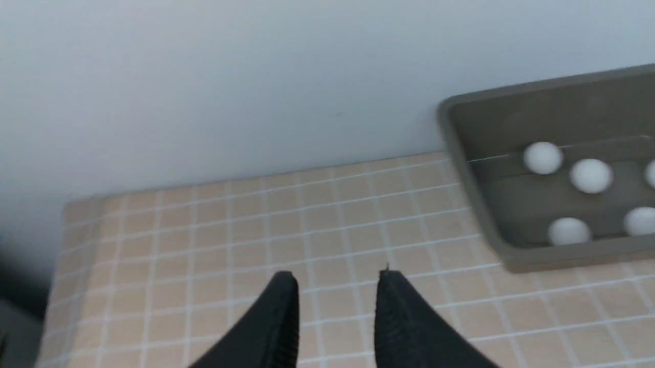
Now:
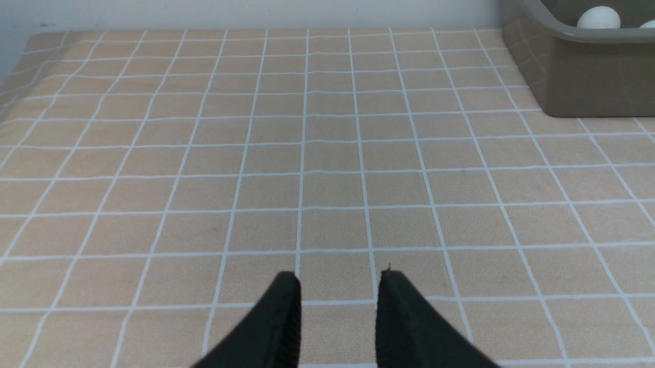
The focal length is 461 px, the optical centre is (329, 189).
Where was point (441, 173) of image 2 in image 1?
hidden
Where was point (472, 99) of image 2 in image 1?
[444, 256]
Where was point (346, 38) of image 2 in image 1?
[332, 183]
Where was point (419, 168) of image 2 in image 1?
hidden
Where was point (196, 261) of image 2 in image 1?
out of view
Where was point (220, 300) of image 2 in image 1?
out of view
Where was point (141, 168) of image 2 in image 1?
out of view
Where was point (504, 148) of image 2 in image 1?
[471, 319]
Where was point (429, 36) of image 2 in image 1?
[404, 171]
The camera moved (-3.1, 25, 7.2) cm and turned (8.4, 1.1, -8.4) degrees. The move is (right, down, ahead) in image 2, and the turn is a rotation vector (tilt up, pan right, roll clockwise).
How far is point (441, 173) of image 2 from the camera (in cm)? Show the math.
Same point in image 1: hidden, so can't triangulate
Depth ≈ 35.4 cm
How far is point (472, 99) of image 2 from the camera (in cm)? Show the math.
Same point in image 1: (444, 256)
Lens distortion: small
Corrected for the turn = (444, 256) rotated by (-8.4, -1.1, 8.4) degrees = (422, 343)
Parallax in y = 343 - 99 = 244 px
Pixels from centre = 343 - 189 = 154 px
Depth = (focal length * move down - pixels from centre * move ahead) / parallax = (461 * 25 - 154 * 7.2) / 244 = (11525 - 1108.8) / 244 = 10416.2 / 244 = 42.7 cm
